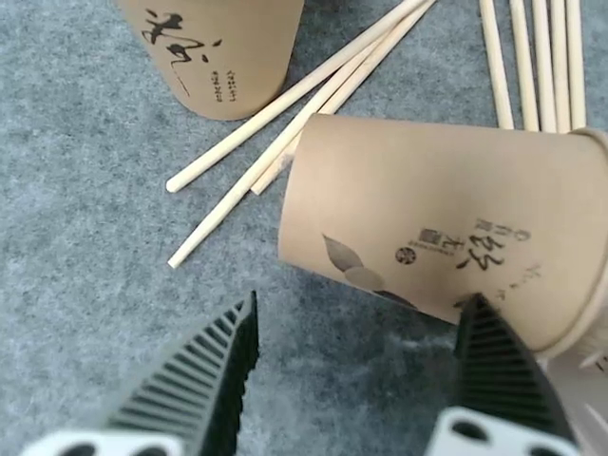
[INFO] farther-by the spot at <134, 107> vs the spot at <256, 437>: 2.3 centimetres
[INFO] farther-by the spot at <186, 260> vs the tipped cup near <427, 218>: 5.3 centimetres
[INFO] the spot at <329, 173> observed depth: 11.8 centimetres
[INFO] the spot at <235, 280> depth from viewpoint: 16.0 centimetres
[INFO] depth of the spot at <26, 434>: 14.5 centimetres
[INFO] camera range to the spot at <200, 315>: 15.7 centimetres
